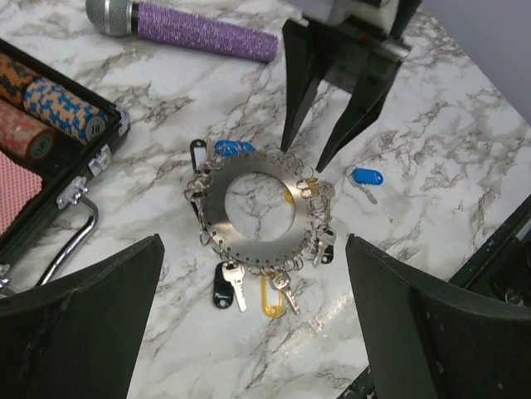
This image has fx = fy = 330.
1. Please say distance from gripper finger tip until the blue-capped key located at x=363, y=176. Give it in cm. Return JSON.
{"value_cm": 32.6}
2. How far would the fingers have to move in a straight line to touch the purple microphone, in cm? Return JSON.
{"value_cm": 36.9}
